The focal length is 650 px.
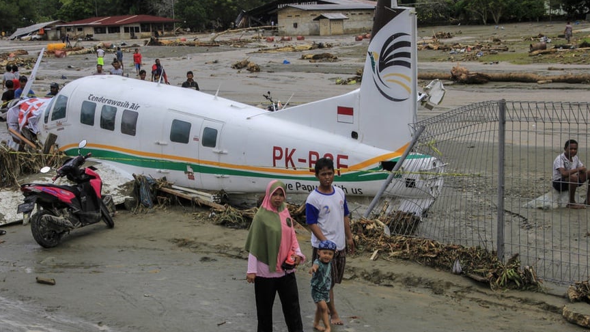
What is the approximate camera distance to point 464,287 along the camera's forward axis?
767 cm

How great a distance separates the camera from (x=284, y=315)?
21.4 ft

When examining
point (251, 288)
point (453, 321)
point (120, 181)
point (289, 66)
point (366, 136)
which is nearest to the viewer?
point (453, 321)

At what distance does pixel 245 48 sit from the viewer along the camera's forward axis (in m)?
57.3

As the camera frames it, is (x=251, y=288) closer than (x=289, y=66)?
Yes

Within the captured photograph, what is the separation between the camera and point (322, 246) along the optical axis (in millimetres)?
6398

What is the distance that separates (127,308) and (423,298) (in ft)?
11.2

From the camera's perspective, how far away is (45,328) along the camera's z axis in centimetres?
686

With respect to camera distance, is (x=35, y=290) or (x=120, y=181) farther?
(x=120, y=181)

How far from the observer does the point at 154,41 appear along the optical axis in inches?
2487

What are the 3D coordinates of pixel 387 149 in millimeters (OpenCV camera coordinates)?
(1432, -259, 10112)

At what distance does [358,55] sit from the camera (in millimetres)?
44322

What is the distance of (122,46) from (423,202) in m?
59.2

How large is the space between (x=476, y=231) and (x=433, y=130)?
1611mm

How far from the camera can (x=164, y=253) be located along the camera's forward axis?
32.5 ft

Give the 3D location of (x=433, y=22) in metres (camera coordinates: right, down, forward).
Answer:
(14.55, -15.05, 68.86)

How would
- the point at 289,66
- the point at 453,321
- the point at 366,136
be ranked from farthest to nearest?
1. the point at 289,66
2. the point at 366,136
3. the point at 453,321

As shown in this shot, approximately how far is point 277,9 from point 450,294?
7024cm

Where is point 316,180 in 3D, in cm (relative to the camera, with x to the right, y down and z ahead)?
(35, 23, 1062)

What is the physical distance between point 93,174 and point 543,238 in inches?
286

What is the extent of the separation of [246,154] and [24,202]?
3.72m

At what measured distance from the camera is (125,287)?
27.1 feet

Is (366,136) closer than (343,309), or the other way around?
(343,309)
